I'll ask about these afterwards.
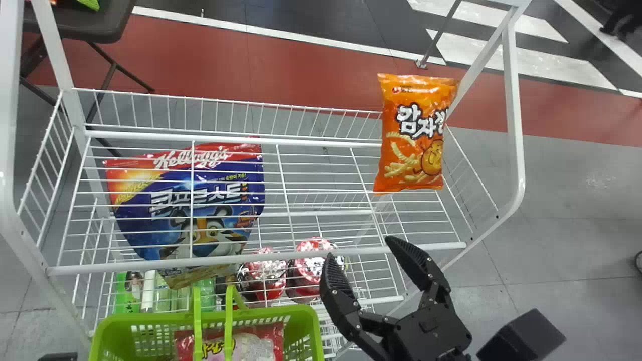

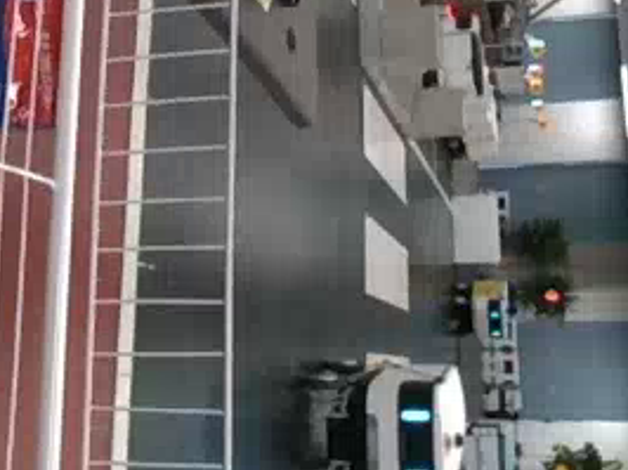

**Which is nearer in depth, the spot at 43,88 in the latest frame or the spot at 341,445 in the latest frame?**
the spot at 43,88 in the latest frame

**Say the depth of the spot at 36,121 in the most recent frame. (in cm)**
around 53.0 centimeters

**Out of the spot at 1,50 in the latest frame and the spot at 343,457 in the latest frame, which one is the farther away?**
the spot at 343,457 in the latest frame

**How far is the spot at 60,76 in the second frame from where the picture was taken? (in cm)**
around 54.1 centimeters

